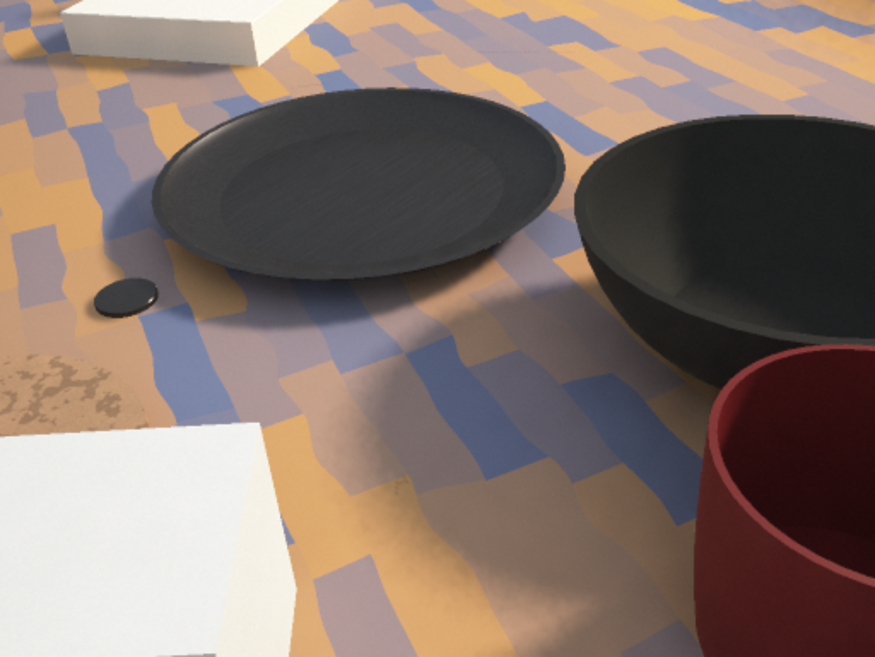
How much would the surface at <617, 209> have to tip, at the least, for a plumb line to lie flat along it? Approx. 25 deg.
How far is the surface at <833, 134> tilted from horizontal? Approx. 74 deg.
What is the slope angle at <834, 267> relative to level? Approx. 39 deg.
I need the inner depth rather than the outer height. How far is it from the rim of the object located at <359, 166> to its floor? Approx. 8 mm.
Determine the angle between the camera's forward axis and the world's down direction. Approx. 54 deg.
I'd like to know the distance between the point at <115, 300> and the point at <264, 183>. Approx. 76 mm.
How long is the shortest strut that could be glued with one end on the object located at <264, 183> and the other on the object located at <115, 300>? Approx. 14 mm.
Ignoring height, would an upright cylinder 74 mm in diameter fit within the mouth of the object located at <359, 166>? Yes.
